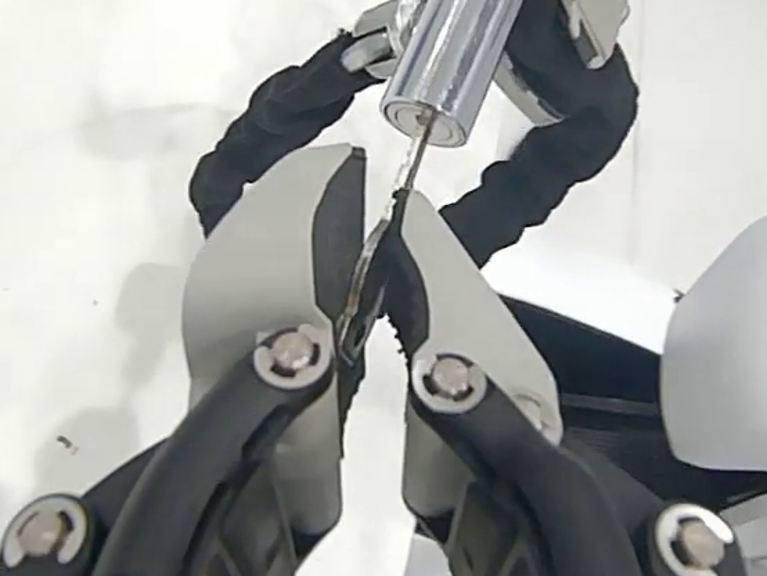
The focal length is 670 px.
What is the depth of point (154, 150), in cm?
43.2
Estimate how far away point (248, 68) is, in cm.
48.8
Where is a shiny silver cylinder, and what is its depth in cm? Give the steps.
Pixel: (449, 58)
Edge pixels: (423, 4), (507, 37)
Size in pixels = √((507 − 423)² + (37 − 4)²) = 90 px
Physical size ≈ 1.7 cm
Depth = focal length × physical size / size in pixels = 670 × 1.7 / 90 = 12.7 cm
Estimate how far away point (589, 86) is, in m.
0.176
